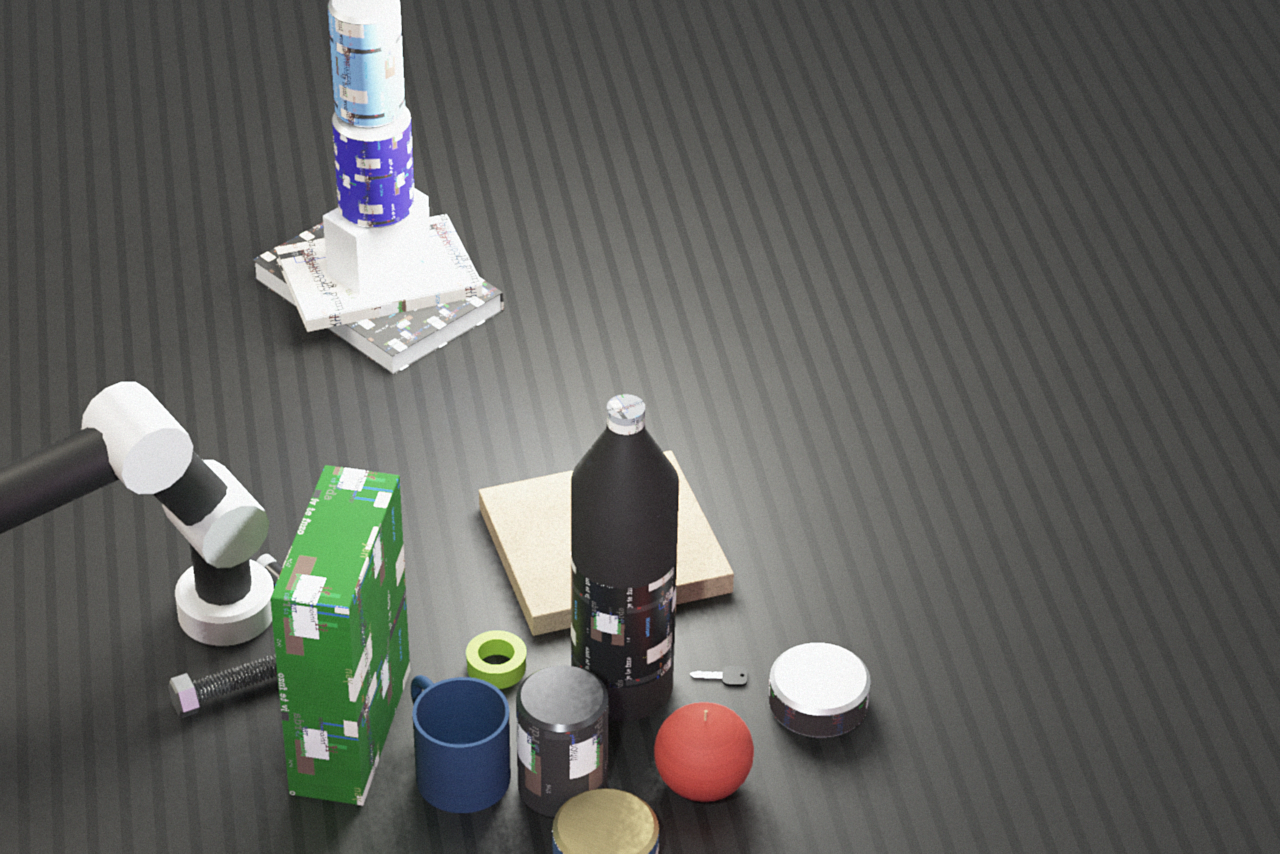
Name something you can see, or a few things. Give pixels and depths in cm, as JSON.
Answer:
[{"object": "can", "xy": [374, 172], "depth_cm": 268.3}, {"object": "book", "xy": [387, 297], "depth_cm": 276.5}]

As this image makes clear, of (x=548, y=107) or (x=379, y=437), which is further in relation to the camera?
(x=548, y=107)

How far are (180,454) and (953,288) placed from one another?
90.6 cm

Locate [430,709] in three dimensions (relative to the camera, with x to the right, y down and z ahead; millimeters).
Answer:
(-172, 232, 2320)

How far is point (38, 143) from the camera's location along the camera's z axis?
3.02m

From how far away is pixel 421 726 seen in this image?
231.7cm

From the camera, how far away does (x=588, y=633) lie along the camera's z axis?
2337mm

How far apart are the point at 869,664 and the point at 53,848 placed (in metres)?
0.71

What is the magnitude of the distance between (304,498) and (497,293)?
327 millimetres

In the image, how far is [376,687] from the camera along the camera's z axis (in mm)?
2304

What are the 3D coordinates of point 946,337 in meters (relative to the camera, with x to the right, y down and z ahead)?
(0.303, -0.089, 2.793)

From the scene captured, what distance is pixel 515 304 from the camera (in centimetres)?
282.3

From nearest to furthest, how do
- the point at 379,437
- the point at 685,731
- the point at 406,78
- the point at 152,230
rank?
the point at 685,731 < the point at 379,437 < the point at 152,230 < the point at 406,78

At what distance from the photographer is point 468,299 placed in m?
2.79

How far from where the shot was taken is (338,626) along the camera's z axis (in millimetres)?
2181

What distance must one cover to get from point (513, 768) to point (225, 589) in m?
0.30

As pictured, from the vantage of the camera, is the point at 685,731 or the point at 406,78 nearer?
the point at 685,731

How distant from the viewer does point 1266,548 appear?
2565 millimetres
